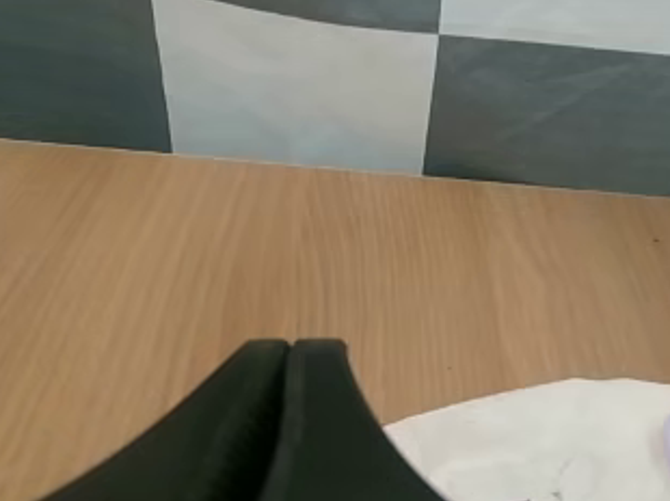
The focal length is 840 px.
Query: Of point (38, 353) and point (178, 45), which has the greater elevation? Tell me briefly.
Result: Of point (38, 353) and point (178, 45), point (178, 45) is higher.
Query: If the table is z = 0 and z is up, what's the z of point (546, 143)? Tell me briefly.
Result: Relative to the table, the height of point (546, 143) is 2.4 centimeters.
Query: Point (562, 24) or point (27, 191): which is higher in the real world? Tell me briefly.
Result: Of point (562, 24) and point (27, 191), point (562, 24) is higher.
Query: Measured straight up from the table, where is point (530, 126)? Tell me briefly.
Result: Point (530, 126) is 3.2 centimeters above the table.
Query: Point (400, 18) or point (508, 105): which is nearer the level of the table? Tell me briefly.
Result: The one that's lower is point (508, 105).
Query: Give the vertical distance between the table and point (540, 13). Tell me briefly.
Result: Relative to the table, the height of point (540, 13) is 9.0 centimeters.
